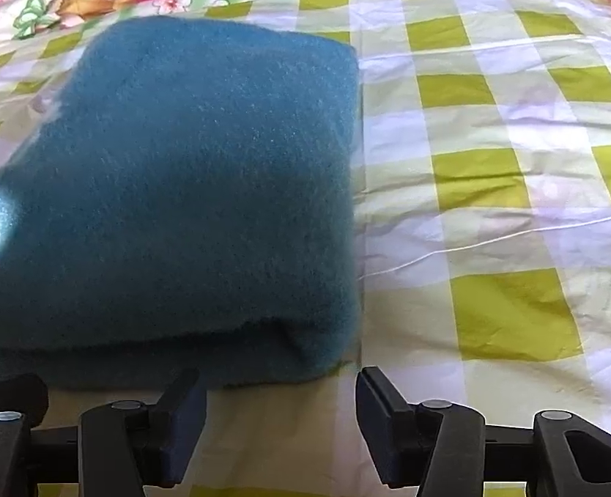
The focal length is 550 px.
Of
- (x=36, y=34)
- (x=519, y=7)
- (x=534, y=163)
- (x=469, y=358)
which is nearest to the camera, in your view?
(x=469, y=358)

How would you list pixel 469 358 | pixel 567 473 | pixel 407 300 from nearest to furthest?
pixel 567 473 → pixel 469 358 → pixel 407 300

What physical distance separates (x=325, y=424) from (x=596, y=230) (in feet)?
0.59

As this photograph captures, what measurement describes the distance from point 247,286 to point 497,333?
112 mm

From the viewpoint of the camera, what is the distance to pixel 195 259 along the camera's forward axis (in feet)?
0.71

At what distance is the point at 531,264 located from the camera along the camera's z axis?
25.8 cm

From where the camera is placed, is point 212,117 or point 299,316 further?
point 212,117

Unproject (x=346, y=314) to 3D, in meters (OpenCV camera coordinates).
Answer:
(0.016, 0.026, 0.213)

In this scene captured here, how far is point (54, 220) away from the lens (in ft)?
0.78

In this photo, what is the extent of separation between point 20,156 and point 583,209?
0.32m

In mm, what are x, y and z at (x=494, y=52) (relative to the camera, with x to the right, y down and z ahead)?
(163, -167, 429)

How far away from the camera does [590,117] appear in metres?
0.34

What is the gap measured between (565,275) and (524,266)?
0.85 inches

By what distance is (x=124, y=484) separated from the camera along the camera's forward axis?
0.07 meters

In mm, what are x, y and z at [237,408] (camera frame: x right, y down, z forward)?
(-29, 69, 228)

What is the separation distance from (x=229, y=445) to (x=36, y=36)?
0.69 metres

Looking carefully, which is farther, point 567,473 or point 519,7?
point 519,7

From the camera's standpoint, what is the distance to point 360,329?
0.25m

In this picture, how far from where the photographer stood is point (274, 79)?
316 mm

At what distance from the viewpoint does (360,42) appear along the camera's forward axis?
1.581 ft

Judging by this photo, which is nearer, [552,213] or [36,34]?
[552,213]

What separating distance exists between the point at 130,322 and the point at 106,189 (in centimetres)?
7.2

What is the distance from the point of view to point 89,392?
0.780ft
